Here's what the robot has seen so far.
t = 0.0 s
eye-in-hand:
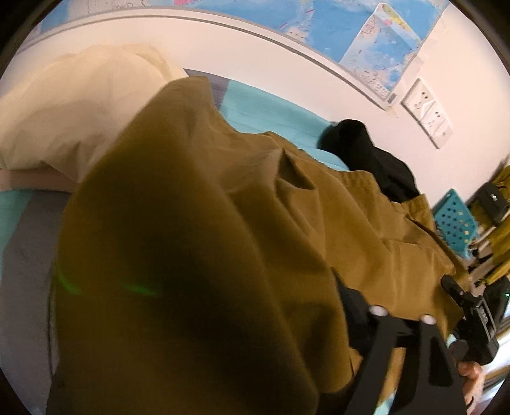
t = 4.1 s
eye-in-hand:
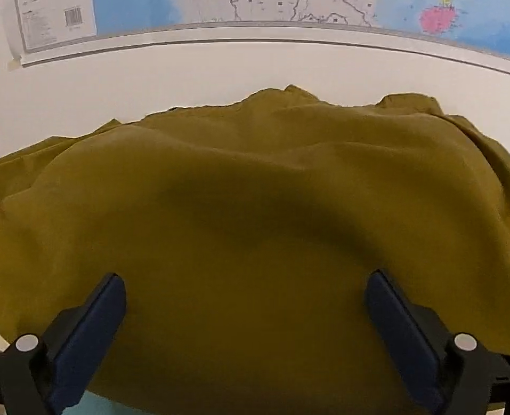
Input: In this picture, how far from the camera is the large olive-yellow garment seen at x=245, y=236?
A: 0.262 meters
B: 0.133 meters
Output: B
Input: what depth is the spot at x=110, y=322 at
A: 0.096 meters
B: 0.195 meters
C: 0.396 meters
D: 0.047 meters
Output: A
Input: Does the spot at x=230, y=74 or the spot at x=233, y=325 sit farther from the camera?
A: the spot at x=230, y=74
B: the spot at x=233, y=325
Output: A
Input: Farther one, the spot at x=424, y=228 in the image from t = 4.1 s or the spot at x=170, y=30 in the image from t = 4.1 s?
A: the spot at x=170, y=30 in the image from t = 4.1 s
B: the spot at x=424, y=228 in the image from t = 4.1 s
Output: A
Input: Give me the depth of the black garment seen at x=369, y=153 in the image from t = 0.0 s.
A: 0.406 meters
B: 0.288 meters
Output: B
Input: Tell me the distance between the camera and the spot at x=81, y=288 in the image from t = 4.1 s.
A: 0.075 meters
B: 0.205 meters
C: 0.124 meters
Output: C
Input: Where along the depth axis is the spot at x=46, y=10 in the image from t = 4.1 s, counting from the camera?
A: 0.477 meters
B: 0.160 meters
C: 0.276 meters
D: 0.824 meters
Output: C
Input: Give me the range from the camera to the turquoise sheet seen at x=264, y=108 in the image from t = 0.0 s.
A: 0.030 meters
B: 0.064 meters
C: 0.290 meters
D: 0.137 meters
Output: C
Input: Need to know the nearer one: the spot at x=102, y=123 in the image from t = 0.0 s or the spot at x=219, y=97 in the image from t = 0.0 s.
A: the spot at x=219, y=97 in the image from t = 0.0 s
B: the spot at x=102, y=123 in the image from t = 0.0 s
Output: B
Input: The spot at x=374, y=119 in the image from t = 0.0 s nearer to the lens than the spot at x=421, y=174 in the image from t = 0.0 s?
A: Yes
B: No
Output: A
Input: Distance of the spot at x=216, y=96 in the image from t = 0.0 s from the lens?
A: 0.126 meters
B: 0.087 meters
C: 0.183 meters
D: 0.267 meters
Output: D
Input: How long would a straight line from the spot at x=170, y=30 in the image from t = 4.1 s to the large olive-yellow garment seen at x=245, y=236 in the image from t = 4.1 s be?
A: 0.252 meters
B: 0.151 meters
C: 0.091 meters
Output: A
